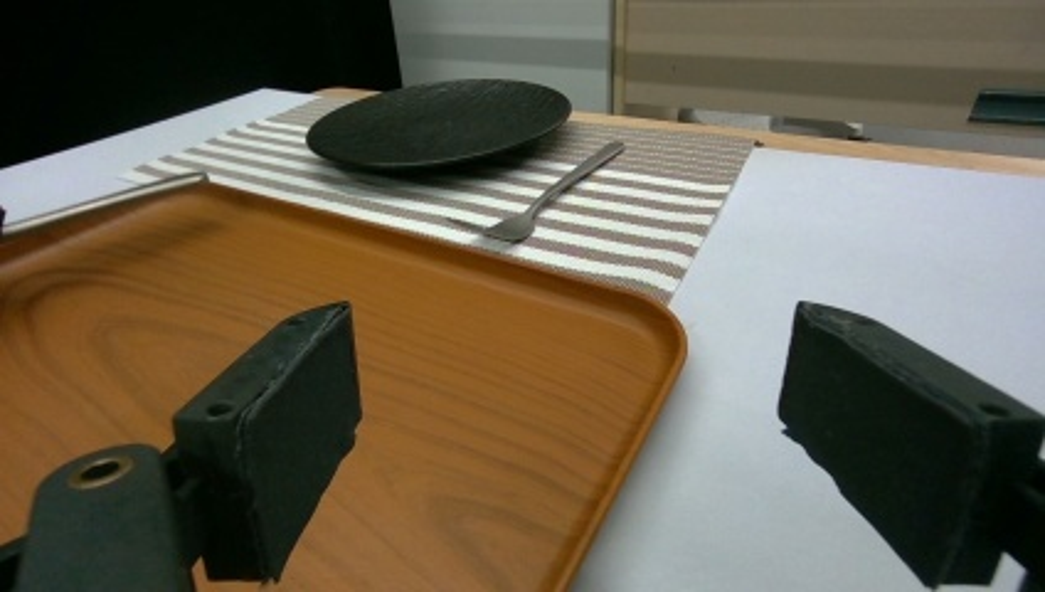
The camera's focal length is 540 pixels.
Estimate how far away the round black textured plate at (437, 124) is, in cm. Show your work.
Actual span ≈ 20.4 cm
Edge pixels: (306, 140), (570, 107)
Span in pixels = √((570 − 306)² + (140 − 107)²) = 266 px
Distance from the camera = focal length × actual span ÷ span in pixels = 540 × 20.4 ÷ 266 = 41.4 cm
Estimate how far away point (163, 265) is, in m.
0.30
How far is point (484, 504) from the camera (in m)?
0.16
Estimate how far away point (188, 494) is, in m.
0.06
